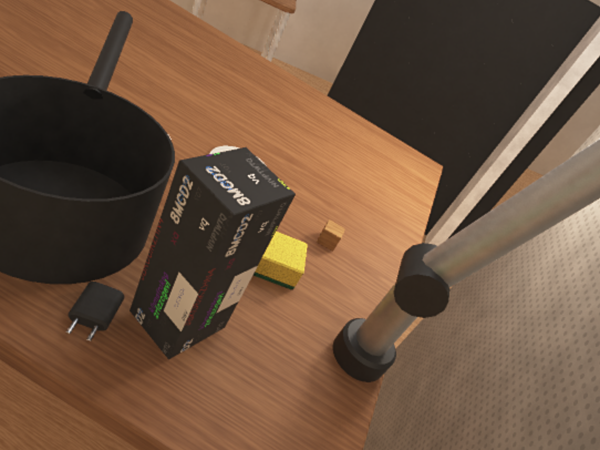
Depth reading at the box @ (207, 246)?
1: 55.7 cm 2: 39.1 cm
2
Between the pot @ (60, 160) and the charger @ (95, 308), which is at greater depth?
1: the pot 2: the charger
1
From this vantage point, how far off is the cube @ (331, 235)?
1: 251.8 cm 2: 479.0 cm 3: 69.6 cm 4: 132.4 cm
3
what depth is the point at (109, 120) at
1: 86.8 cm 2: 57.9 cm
2
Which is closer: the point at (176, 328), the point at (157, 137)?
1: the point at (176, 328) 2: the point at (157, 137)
1
